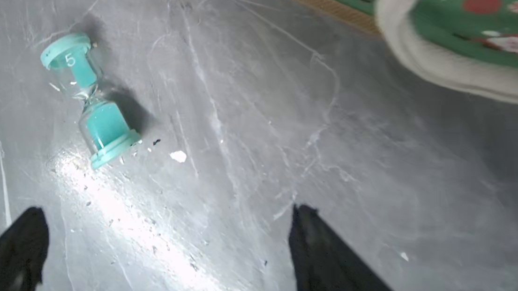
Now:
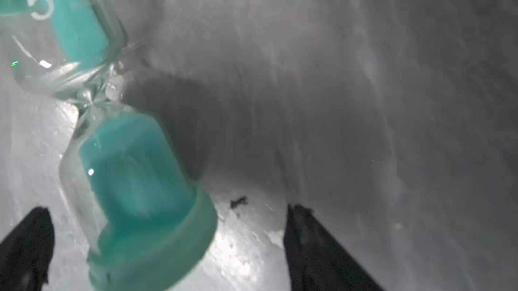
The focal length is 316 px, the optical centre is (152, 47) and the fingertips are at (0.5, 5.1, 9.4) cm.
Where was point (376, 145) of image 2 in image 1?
[208, 107]
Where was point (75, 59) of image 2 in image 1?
[81, 81]
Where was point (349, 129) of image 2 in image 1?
[196, 102]
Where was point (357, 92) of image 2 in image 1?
[198, 86]
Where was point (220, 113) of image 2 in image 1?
[145, 102]
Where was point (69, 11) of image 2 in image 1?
[80, 63]
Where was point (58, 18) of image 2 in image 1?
[76, 66]
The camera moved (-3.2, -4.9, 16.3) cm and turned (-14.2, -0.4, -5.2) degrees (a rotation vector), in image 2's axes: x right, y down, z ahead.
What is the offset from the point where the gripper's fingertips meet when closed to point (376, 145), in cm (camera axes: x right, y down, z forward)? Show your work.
Match in image 1: (208, 107)
Lens distortion: small
Without the rotation = (208, 107) rotated by (14.2, 0.4, 5.2) degrees = (207, 33)
Disparity in x = 207 - 376 = -169 px
Pixels from centre = 207 - 152 = 55 px
Depth = (focal length × move right - pixels from centre × move ahead) / disparity = (316 × (-3.2) - 55 × 16.3) / (-169) = (-1011.2 - 896.5) / (-169) = -1907.7 / (-169) = 11.3 cm
Right of the camera ≈ 8.0 cm
Down from the camera ≈ 3.3 cm
From the fingertips = (right, down, depth) - fingertips = (8.0, 3.3, 11.3) - (0.5, 5.1, 9.4) = (7.5, -1.8, 1.9) cm
Between the fingers? no
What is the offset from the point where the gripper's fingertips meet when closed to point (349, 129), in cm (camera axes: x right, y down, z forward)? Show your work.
Match in image 1: (196, 102)
Lens distortion: small
Without the rotation = (196, 102) rotated by (14.2, 0.4, 5.2) degrees = (196, 27)
Disparity in x = 196 - 349 = -153 px
Pixels from centre = 196 - 152 = 44 px
Depth = (focal length × move right - pixels from centre × move ahead) / disparity = (316 × (-3.2) - 44 × 16.3) / (-153) = (-1011.2 - 717.2) / (-153) = -1728.4 / (-153) = 11.3 cm
Right of the camera = (x - centre x) × depth / focal length = (349 - 152) × 11.3 / 316 = 7.0 cm
Down from the camera = (y - centre y) × depth / focal length = (129 - 47) × 11.3 / 316 = 2.9 cm
From the fingertips = (right, down, depth) - fingertips = (7.0, 2.9, 11.3) - (0.5, 5.1, 9.4) = (6.5, -2.2, 1.9) cm
Between the fingers? no
